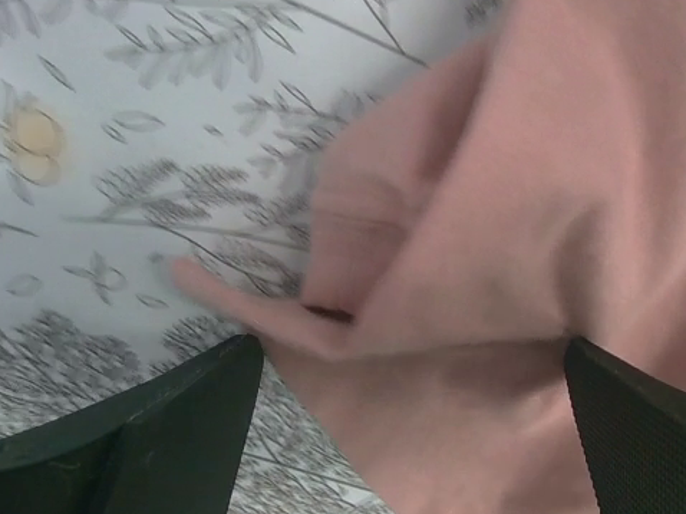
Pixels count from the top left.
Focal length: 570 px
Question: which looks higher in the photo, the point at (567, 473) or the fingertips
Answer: The fingertips are higher in the photo.

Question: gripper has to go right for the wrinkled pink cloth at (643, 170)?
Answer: Yes.

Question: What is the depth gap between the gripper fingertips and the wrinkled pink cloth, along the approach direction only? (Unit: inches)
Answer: 1.1 inches in the pointing direction.

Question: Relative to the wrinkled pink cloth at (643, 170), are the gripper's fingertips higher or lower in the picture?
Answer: In the picture, the gripper's fingertips appear lower than the wrinkled pink cloth at (643, 170).

